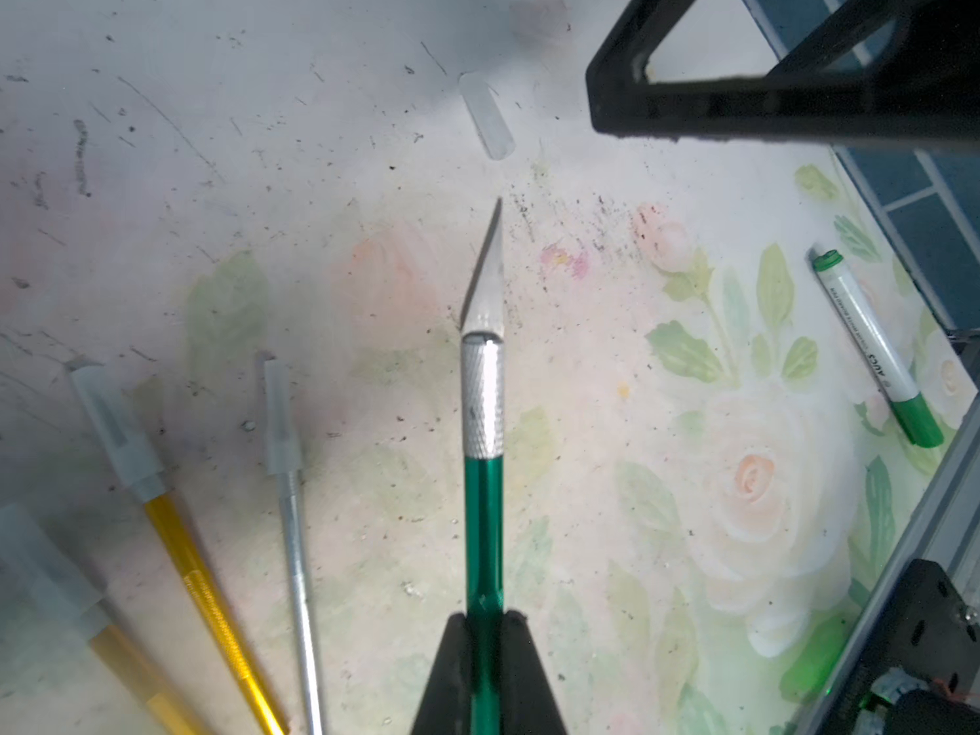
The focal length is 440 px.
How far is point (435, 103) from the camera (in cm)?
20.9
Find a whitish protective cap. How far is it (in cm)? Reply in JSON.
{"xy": [134, 460], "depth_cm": 14.9}
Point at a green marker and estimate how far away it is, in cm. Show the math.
Position in the image: (912, 411)
Edge pixels: (824, 253), (932, 447)
Apparent size = sqrt((932 - 824)^2 + (447 - 253)^2) = 222 px
Physical size: about 13.7 cm
Distance = focal length * physical size / apparent size = 440 * 13.7 / 222 = 27.2 cm
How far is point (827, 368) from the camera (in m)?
0.275
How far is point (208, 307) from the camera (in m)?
0.168
